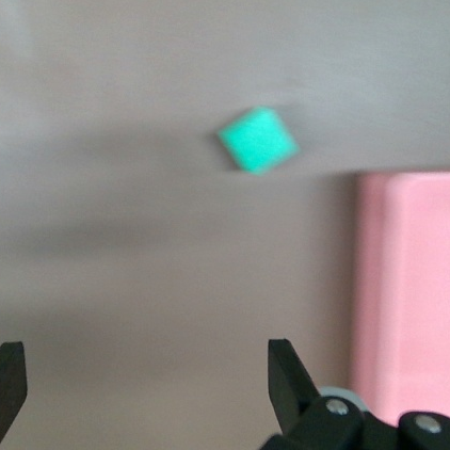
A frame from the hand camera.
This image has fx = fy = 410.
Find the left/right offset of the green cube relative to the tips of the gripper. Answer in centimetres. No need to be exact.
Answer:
Right: 9 cm.
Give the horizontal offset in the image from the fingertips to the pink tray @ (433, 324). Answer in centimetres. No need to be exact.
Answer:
Right: 30 cm.
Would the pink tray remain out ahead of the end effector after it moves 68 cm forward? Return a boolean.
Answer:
False
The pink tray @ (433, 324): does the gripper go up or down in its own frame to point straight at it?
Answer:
Down.
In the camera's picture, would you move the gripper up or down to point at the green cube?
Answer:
Up.
